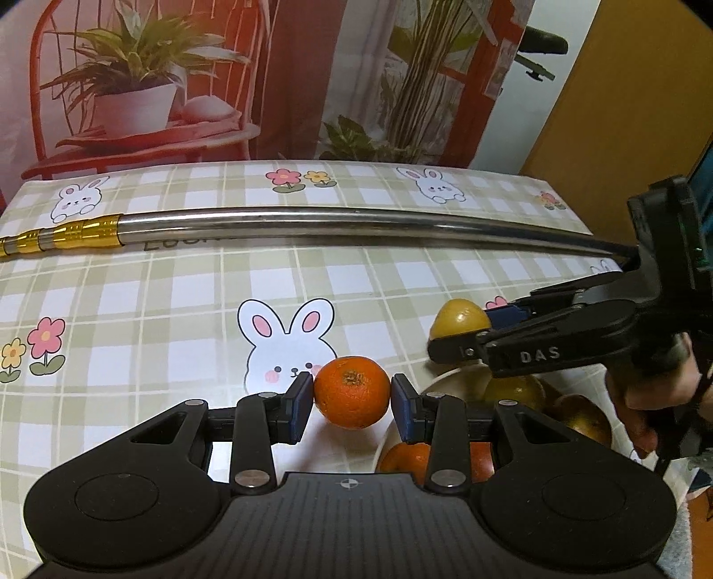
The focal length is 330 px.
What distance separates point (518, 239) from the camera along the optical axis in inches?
14.10

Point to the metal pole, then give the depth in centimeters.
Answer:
(312, 221), 28.7 centimeters

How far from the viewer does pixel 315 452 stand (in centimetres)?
19.0

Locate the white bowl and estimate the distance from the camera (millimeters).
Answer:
(439, 379), 208 millimeters

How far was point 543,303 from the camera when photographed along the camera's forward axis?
0.220m

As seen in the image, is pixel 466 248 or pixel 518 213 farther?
pixel 518 213

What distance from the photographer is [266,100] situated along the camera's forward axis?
478mm

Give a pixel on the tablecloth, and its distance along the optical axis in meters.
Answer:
(178, 290), 0.239 meters

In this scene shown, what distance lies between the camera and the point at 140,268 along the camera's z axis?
241 mm

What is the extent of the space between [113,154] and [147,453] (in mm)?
589

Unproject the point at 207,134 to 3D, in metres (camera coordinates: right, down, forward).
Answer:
(-0.244, -0.286, 0.482)

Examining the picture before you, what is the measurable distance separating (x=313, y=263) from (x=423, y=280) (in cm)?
10.2

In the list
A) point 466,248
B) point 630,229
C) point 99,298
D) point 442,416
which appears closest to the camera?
point 442,416

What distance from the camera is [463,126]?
2.053 ft

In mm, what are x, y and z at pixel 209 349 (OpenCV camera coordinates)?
(-98, 33, 216)

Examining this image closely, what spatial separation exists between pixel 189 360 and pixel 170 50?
463mm

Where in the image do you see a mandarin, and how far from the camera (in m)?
(352, 392), 0.141 m

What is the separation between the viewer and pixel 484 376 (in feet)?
0.712

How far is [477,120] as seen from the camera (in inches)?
24.45

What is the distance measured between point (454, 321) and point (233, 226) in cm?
19.6

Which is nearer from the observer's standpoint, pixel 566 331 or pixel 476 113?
pixel 566 331
